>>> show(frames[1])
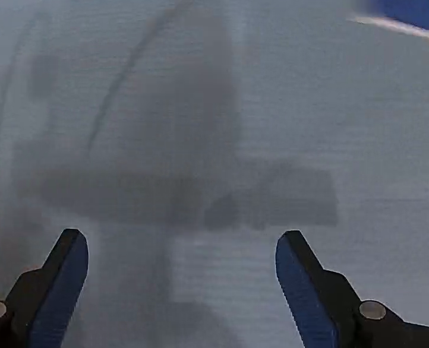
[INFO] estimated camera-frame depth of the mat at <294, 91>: 17.3 cm
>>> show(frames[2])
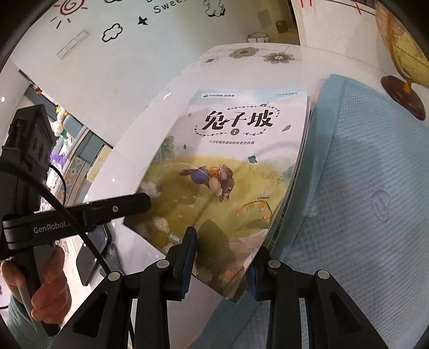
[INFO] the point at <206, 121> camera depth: 17.4 cm
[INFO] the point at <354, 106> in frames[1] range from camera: 16.7 cm
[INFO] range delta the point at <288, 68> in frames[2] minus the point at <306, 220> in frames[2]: 11.2 cm
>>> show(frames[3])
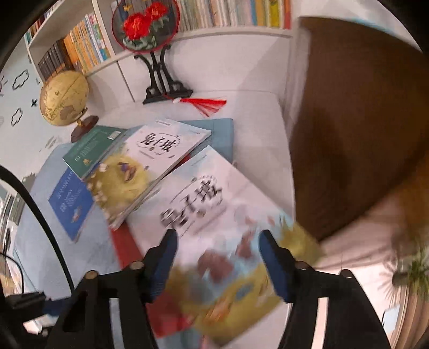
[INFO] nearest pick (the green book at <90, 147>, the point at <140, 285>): The point at <140, 285>
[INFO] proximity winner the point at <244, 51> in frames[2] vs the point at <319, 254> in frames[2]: The point at <319, 254> in frames[2]
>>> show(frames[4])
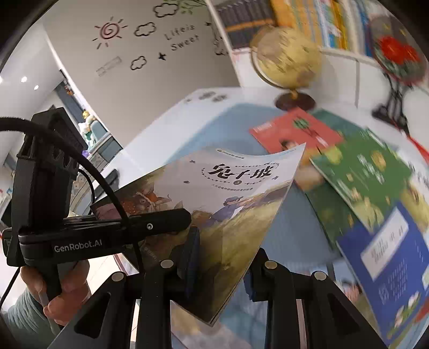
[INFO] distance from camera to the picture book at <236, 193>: 15.3 cm
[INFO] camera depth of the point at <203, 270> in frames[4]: 9.1 cm
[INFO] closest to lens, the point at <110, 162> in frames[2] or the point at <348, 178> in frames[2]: The point at <348, 178> in frames[2]
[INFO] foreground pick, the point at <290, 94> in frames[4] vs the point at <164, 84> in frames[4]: The point at <290, 94> in frames[4]
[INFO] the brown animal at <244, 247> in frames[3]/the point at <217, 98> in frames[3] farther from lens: The point at <217, 98> in frames[3]
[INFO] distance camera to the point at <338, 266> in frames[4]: 16.7 cm
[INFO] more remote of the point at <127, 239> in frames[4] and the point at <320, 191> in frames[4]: The point at <320, 191> in frames[4]
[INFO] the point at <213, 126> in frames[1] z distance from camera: 17.4 cm
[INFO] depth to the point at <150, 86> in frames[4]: 131.3 cm
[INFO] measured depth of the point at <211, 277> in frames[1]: 16.0 cm
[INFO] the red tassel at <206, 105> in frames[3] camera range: 36.3 cm
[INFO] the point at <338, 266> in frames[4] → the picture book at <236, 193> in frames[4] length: 18.8 cm
